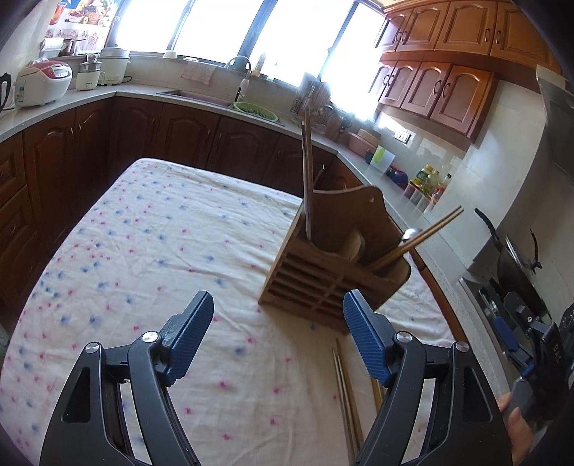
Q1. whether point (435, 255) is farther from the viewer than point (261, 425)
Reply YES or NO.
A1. YES

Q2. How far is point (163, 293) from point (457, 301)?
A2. 62.2 cm

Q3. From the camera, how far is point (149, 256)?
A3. 26.2 cm

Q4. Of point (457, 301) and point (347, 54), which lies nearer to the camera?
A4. point (457, 301)

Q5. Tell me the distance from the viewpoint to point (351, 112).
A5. 150.6 cm

